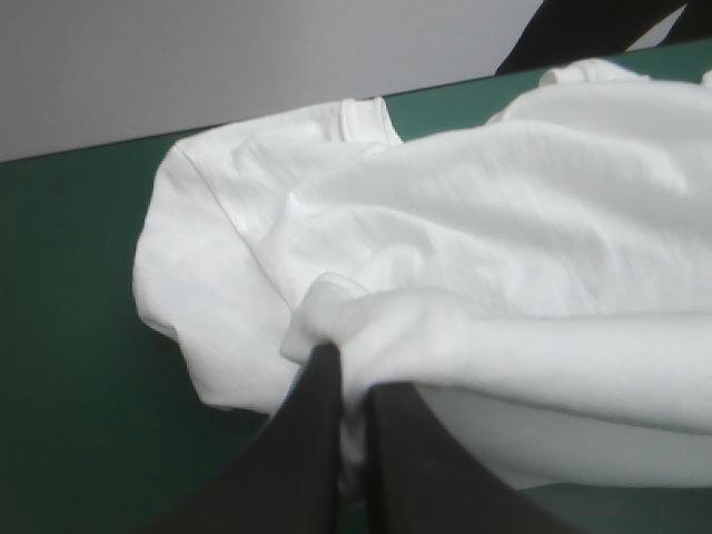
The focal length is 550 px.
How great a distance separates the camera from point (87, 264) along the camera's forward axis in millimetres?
329

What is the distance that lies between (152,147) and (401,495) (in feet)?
1.13

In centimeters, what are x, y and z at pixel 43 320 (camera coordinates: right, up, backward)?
(-17.4, -4.6, -31.4)

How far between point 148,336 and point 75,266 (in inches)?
2.61

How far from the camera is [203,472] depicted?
0.27 metres

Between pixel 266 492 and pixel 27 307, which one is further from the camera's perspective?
pixel 27 307

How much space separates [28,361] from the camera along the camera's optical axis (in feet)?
1.00

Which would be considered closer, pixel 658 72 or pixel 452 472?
pixel 452 472

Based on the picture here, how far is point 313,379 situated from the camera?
0.322 feet

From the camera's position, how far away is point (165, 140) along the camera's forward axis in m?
0.36

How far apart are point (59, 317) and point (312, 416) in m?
0.28

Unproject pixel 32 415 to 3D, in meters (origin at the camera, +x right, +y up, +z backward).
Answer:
(-0.166, -0.092, -0.290)

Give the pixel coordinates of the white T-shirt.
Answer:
[501,221]

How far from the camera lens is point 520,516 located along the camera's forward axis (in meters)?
0.06

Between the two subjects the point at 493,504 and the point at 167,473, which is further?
the point at 167,473

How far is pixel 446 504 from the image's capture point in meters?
0.06

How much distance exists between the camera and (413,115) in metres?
0.38
